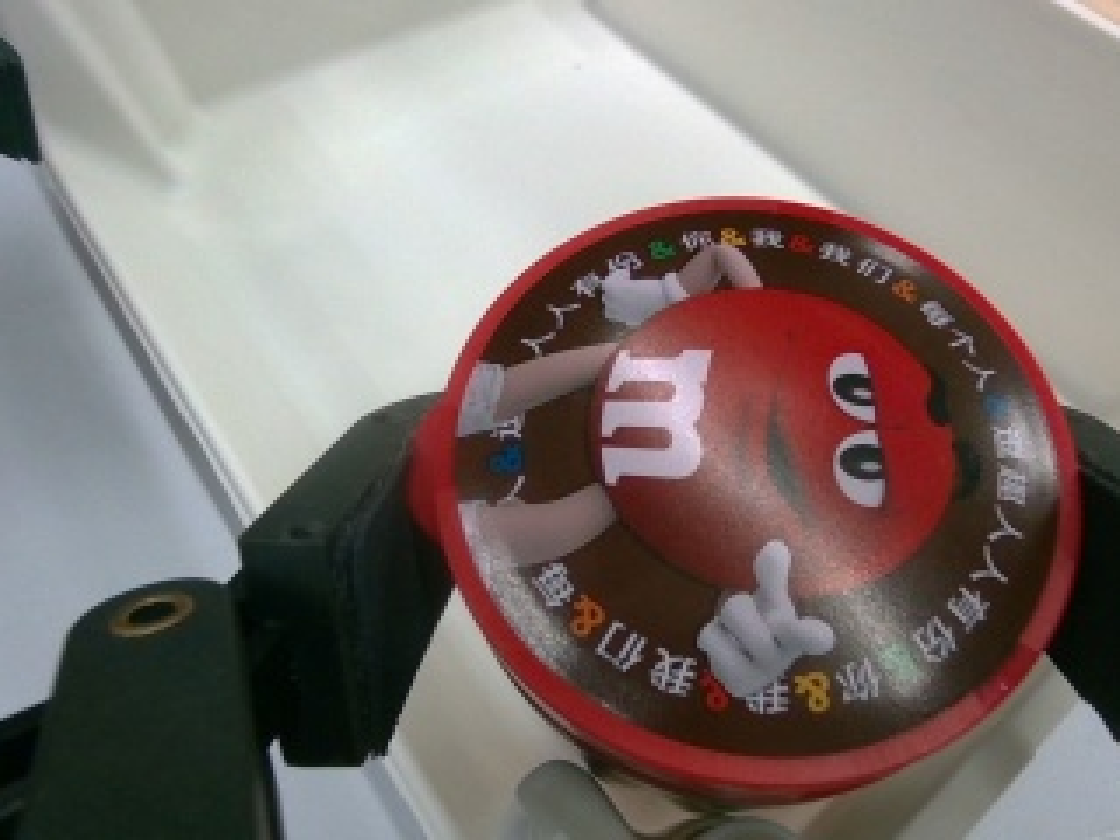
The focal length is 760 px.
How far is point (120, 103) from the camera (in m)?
0.216
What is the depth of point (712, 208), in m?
0.092
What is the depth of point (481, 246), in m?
0.233
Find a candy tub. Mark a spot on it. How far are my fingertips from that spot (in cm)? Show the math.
Where the fingertips would meet: pixel (737, 463), depth ~ 11.2 cm
Candy tub: pixel (761, 502), depth ~ 7.3 cm
Forward = object depth - fingertip depth = 7.3 - 11.2 = -3.9 cm
Right of the fingertips ~ -0.1 cm
Down from the fingertips ~ 0.1 cm
Total distance = sqrt(forward**2 + right**2 + down**2) = sqrt((-3.9)**2 + (-0.1)**2 + 0.1**2) = 3.9 cm
